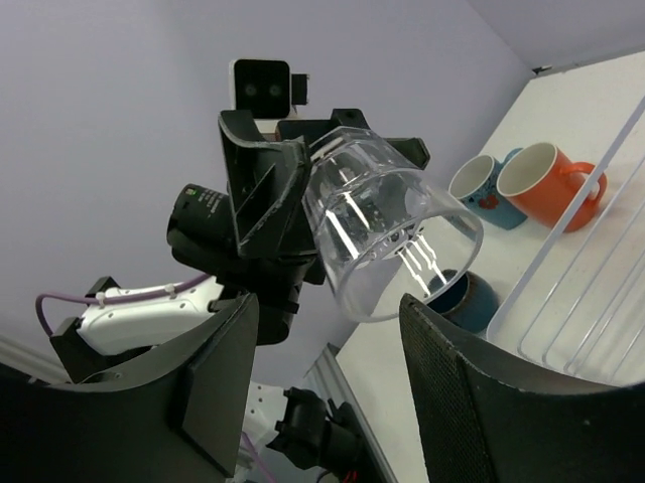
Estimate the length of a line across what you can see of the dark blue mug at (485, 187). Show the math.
Actual size ≈ 9.7 cm
Edges: (483, 155), (489, 221)
Apparent size = √((489 − 483)² + (221 − 155)²) = 66 px
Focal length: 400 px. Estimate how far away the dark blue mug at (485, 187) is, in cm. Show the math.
Distance = focal length × actual size / apparent size = 400 × 9.7 / 66 = 58.8 cm
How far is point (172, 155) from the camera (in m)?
0.711
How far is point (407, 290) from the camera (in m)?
0.166
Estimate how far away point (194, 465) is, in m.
0.081
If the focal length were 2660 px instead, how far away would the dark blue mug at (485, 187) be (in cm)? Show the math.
Distance = focal length × actual size / apparent size = 2660 × 9.7 / 66 = 390.9 cm
